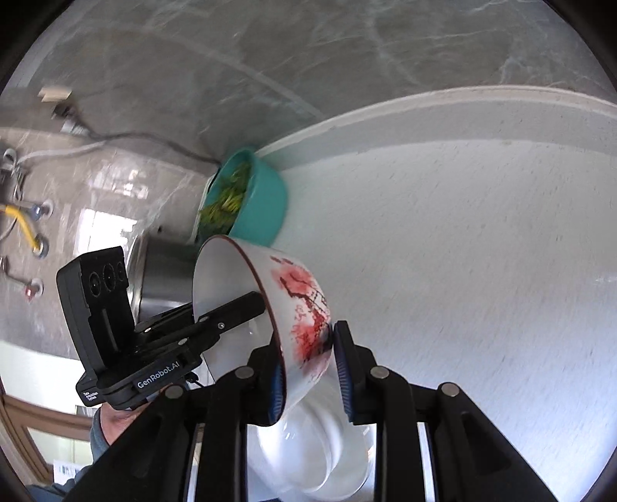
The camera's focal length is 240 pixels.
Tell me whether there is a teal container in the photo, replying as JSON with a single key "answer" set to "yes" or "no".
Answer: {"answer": "yes"}
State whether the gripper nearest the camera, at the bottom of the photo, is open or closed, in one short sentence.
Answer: The gripper is open, with its jaws apart on either side of a bowl's wall.
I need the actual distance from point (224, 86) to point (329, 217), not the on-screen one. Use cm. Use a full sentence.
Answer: The direct distance between point (224, 86) and point (329, 217) works out to 21.8 cm.
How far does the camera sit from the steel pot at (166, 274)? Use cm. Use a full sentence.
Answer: The distance from the camera to the steel pot at (166, 274) is 35.0 cm.
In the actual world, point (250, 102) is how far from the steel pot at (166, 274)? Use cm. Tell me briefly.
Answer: Straight-line distance, point (250, 102) to the steel pot at (166, 274): 29.9 cm.
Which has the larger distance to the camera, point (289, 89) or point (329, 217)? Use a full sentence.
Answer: Checking point (289, 89) against point (329, 217), the farther from the camera turns out to be point (329, 217).
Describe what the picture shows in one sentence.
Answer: Two black grippers, one of them held by a person, are at a white bowl with a red floral pattern over a pale counter, with a teal container of greenery and a metal vessel nearby.
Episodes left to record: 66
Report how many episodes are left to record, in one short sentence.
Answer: There are 66 episodes left to record.
